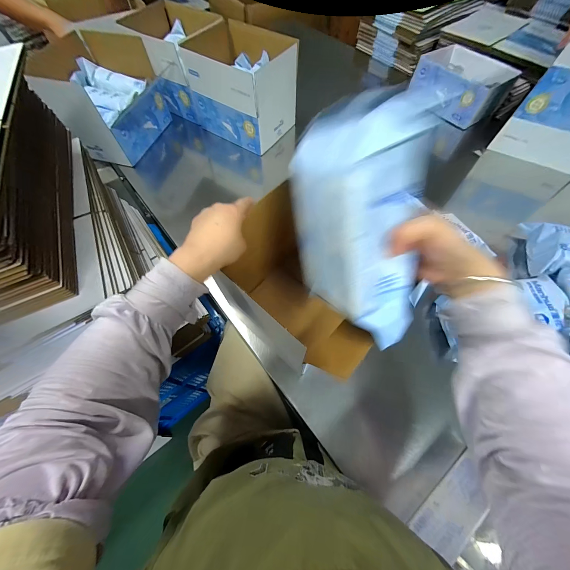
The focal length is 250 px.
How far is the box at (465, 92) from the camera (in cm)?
80.3
